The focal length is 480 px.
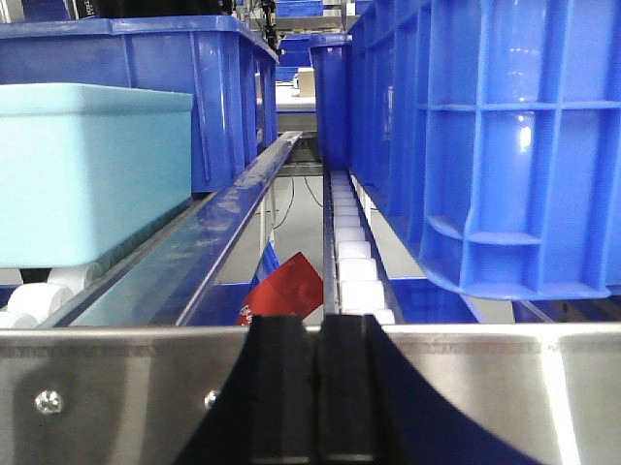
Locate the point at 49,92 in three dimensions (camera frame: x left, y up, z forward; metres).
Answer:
(0.135, 0.065, 0.251)

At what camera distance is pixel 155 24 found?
442mm

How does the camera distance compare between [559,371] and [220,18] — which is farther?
[220,18]

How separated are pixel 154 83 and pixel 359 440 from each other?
0.45 metres

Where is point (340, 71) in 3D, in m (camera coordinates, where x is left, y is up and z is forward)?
(-0.037, 0.178, 0.586)

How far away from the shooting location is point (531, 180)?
220mm

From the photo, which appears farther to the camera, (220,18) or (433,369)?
(220,18)

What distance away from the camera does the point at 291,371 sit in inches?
3.45

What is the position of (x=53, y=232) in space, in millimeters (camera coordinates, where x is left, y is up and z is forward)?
(147, -9, 278)

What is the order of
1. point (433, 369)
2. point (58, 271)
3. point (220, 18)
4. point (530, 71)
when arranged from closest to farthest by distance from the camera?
point (433, 369) < point (530, 71) < point (58, 271) < point (220, 18)

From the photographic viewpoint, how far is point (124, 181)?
0.32m

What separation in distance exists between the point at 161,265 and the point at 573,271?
0.703 ft

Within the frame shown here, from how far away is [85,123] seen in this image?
0.896 feet

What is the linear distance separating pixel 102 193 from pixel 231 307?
10.6 centimetres

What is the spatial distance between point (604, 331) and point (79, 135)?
0.881ft

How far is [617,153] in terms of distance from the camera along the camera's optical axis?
0.21 metres

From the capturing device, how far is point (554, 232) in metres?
0.22

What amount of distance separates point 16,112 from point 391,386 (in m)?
0.26

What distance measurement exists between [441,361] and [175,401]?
0.307 feet

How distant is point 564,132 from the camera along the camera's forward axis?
212 millimetres

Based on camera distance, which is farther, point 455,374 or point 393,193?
point 393,193

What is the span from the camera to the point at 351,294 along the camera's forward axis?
0.27m

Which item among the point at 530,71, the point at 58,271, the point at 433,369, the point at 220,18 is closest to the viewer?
the point at 433,369
